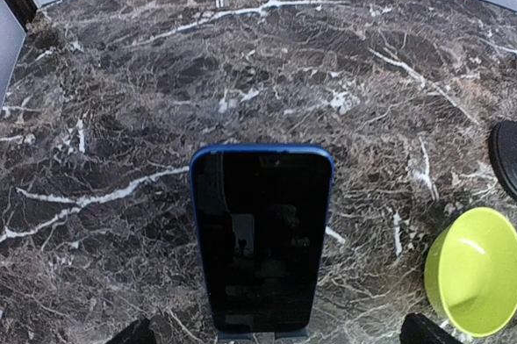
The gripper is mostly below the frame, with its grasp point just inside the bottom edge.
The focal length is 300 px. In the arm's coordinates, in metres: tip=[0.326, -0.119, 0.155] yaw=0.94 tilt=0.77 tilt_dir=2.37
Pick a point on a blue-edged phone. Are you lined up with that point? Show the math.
Blue-edged phone: at (262, 195)
Going straight down, the gripper lands at: (259, 310)
Error right in the picture ≈ -0.002 m
Error up in the picture ≈ 0.063 m
Picture right, in the arm's axes = (cos(yaw), sin(yaw)) = (cos(0.94), sin(0.94)) = (0.590, 0.808)
Picture up, in the arm's axes = (-sin(yaw), cos(yaw)) = (-0.808, 0.590)
Move = error right × picture right + error up × picture up = -0.002 × (0.590, 0.808) + 0.063 × (-0.808, 0.590) = (-0.052, 0.036) m
New position = tip + move = (0.326, -0.119) + (-0.052, 0.036) = (0.274, -0.083) m
Length of the move = √((-0.052)² + 0.036²) = 0.063 m
Lined up (within 0.02 m)? 0.063 ≥ 0.02, so no
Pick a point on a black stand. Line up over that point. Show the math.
Black stand: at (515, 153)
Going straight down, the gripper lands at: (259, 310)
Error right in the picture ≈ 0.315 m
Error up in the picture ≈ 0.141 m
Picture right, in the arm's axes = (cos(yaw), sin(yaw)) = (cos(0.94), sin(0.94)) = (0.590, 0.808)
Picture up, in the arm's axes = (-sin(yaw), cos(yaw)) = (-0.808, 0.590)
Move = error right × picture right + error up × picture up = 0.315 × (0.590, 0.808) + 0.141 × (-0.808, 0.590) = (0.072, 0.338) m
New position = tip + move = (0.326, -0.119) + (0.072, 0.338) = (0.398, 0.219) m
Length of the move = √(0.072² + 0.338²) = 0.346 m
Lined up to begin with (within 0.02 m)? 0.346 ≥ 0.02, so no
